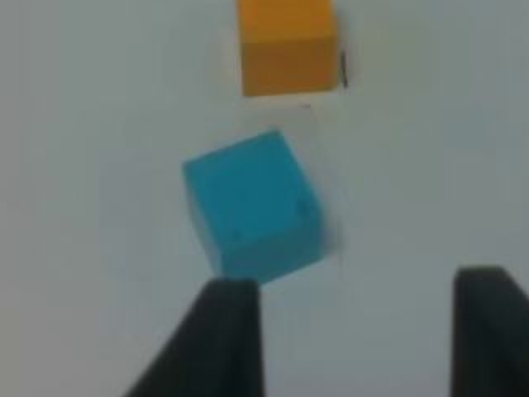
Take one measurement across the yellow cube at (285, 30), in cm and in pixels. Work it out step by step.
Physical size ≈ 4.0 cm
Opposite edges: (238, 33), (334, 27)
Size in pixels = √((334 − 238)² + (33 − 27)²) = 96 px
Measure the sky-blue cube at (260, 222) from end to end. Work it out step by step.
Physical size ≈ 5.3 cm
Opposite edges: (230, 146), (281, 275)
Size in pixels = √((281 − 230)² + (275 − 146)²) = 139 px
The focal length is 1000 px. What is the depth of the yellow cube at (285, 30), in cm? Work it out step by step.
Distance from the camera = focal length × physical size / size in pixels = 1000 × 4.0 / 96 = 41.7 cm
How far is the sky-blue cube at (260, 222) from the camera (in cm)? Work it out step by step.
Distance from the camera = focal length × physical size / size in pixels = 1000 × 5.3 / 139 = 38.1 cm
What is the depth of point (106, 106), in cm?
43.6
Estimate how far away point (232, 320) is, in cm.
10.3
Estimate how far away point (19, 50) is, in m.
0.453
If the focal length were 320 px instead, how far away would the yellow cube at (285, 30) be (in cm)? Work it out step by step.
Distance from the camera = focal length × physical size / size in pixels = 320 × 4.0 / 96 = 13.3 cm
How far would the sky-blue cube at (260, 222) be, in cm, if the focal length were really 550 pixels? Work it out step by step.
Distance from the camera = focal length × physical size / size in pixels = 550 × 5.3 / 139 = 21.0 cm
